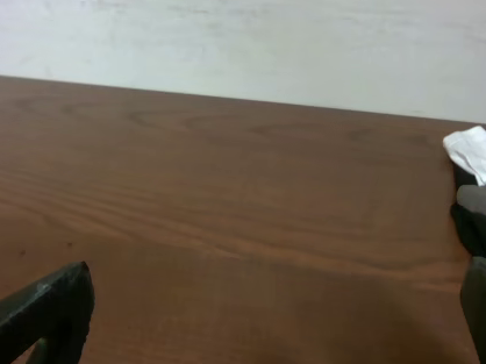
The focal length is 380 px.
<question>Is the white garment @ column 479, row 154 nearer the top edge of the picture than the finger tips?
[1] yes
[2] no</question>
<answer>1</answer>
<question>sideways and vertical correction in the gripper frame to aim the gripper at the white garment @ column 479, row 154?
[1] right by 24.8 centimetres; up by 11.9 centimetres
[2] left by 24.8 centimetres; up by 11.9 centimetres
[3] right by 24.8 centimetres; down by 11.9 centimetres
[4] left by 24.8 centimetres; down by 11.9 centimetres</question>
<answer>3</answer>
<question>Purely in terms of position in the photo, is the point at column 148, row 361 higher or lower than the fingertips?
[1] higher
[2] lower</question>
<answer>2</answer>
